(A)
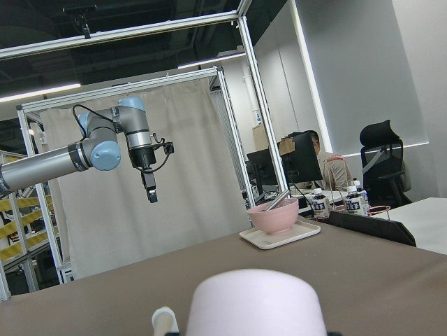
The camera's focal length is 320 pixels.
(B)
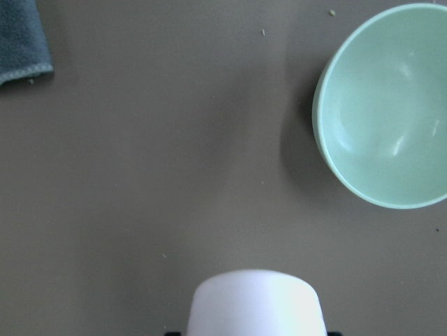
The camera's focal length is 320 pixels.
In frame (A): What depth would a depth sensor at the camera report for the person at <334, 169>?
9.6 feet.
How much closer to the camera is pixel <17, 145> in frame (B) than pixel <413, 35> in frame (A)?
8.6 feet.
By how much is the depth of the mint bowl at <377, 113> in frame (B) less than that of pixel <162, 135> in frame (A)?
5.6 feet.
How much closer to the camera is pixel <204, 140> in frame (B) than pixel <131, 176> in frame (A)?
5.4 feet.
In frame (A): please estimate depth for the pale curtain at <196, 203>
6.5 feet.
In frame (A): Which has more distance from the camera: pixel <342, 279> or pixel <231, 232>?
Pixel <231, 232>.
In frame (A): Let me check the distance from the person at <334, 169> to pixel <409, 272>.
7.9 feet.
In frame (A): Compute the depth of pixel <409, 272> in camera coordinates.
2.0 feet.
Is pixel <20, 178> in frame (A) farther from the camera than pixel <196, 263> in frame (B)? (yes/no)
Yes.
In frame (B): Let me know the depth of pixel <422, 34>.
0.7 feet.
